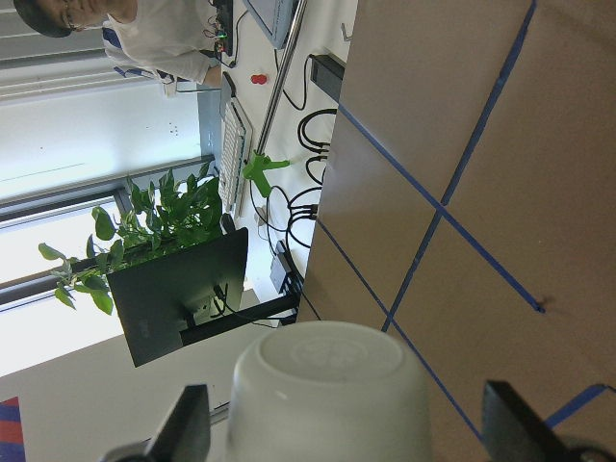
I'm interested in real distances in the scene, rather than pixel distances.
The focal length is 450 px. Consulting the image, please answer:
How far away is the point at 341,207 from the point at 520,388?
375 millimetres

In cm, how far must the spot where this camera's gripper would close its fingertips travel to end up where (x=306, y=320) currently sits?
89.8

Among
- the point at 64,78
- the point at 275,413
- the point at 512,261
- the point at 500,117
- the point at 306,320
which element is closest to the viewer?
the point at 275,413

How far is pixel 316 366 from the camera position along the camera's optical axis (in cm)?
13.2

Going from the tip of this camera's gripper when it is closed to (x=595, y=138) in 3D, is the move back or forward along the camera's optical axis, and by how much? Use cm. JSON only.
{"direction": "forward", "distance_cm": 19.8}

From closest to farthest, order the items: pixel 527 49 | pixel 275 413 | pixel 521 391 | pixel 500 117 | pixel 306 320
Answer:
pixel 275 413, pixel 527 49, pixel 500 117, pixel 521 391, pixel 306 320

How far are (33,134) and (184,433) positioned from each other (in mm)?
3804

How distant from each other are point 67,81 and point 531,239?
11.512ft

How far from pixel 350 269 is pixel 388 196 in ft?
0.651

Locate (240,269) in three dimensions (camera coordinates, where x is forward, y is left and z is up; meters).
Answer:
(1.127, 0.176, -0.096)

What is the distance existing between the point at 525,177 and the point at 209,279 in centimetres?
81.4

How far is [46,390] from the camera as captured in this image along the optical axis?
7.557 ft

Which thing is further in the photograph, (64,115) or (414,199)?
(64,115)

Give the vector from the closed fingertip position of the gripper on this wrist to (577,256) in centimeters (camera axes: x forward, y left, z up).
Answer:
(24.1, -22.9, 3.5)

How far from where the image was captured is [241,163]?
1.296m

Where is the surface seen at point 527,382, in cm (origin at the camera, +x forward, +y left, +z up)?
(49.7, -24.2, -16.9)

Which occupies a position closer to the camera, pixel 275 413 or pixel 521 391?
pixel 275 413

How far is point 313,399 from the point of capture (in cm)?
12.2

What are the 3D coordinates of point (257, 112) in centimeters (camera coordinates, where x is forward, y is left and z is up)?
(112.5, 13.2, 29.9)

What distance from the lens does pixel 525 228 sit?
0.442 m

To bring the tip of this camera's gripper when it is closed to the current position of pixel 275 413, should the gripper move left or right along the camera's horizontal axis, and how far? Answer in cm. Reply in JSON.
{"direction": "left", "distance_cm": 2.1}

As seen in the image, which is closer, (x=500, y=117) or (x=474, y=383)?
(x=500, y=117)

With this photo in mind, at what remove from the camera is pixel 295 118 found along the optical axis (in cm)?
95.4

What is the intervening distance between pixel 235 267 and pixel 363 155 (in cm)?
56.2

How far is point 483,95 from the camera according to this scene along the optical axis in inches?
17.33

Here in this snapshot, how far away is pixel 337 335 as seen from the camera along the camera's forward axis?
0.147 metres

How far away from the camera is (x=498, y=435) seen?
0.436 ft
